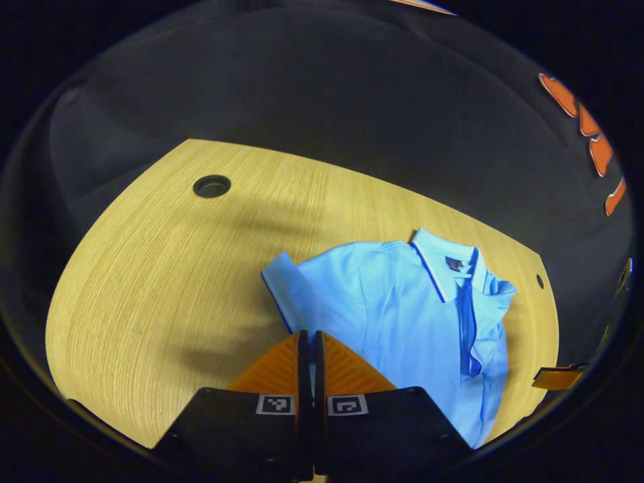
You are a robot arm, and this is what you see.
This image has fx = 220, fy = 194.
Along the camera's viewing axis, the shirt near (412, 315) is 22 cm out.
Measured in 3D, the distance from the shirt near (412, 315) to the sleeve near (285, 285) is 15 cm.
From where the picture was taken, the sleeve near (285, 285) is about 18 cm away.
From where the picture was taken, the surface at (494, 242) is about 39 cm away.
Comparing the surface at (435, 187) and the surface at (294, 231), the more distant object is the surface at (435, 187).
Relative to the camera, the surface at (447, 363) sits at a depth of 19 cm.
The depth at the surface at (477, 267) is 29 cm.
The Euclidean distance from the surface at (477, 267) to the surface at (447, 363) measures 19 cm.
